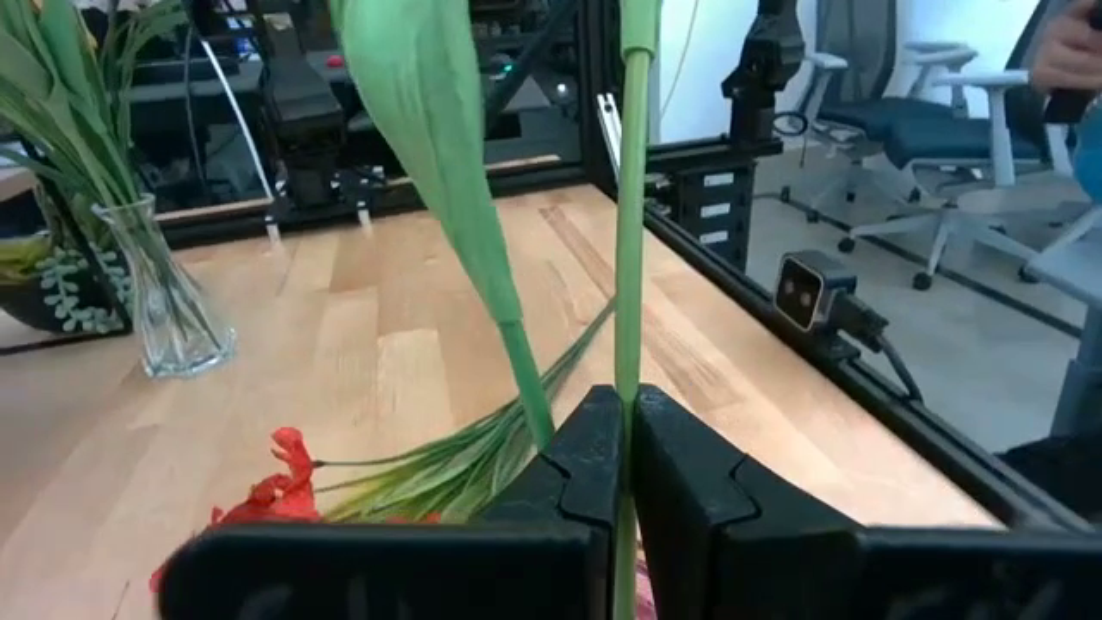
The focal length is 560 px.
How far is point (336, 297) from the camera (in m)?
0.52
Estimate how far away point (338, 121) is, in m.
0.64
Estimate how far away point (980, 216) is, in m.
2.07
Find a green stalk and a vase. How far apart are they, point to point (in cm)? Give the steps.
Green stalk: at (637, 61), depth ≈ 10.1 cm
Vase: at (190, 341), depth ≈ 41.4 cm
Difference in the image plane ≈ 29.7 cm
Depth difference = 41.4 - 10.1 = 31.3 cm
Straight-line distance = sqrt(difference in the image plane^2 + depth difference^2) = sqrt(29.7^2 + 31.3^2) = 43.1 cm
